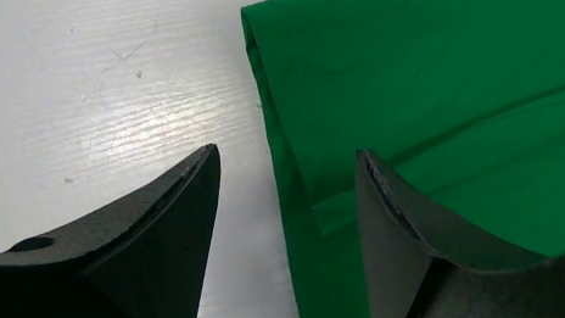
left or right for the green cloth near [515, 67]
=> right
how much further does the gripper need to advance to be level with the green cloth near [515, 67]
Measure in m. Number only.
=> 0.113
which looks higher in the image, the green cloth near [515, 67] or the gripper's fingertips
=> the green cloth near [515, 67]
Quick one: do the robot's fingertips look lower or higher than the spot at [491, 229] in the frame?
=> higher
